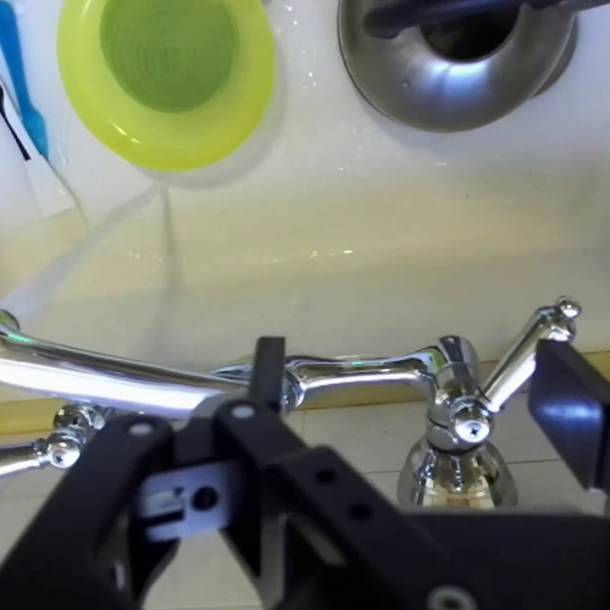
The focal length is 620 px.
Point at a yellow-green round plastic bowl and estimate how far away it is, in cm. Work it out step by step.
Position in the image: (165, 60)
Opposite edges: (63, 85), (272, 85)
Span in pixels = 272 − 63 = 209 px
Physical span ≈ 18.2 cm
Distance = focal length × physical span / span in pixels = 620 × 18.2 / 209 = 54.0 cm
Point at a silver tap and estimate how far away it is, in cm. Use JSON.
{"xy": [97, 379], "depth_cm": 29.3}
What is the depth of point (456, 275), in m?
0.594
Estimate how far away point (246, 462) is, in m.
0.106
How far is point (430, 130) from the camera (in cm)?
53.4
